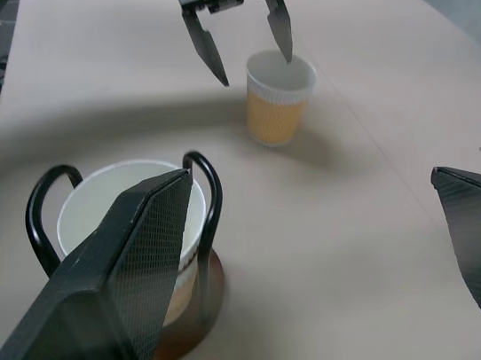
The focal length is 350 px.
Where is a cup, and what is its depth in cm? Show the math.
Location: (267, 109)
Edge pixels: (248, 98), (308, 98)
Span in the image = 308 - 248 = 60 px
Physical span: about 6.2 cm
Depth = focal length * physical span / span in the image = 350 * 6.2 / 60 = 36.2 cm
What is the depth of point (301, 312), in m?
0.280
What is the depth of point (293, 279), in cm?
29.8
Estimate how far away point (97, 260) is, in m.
0.060
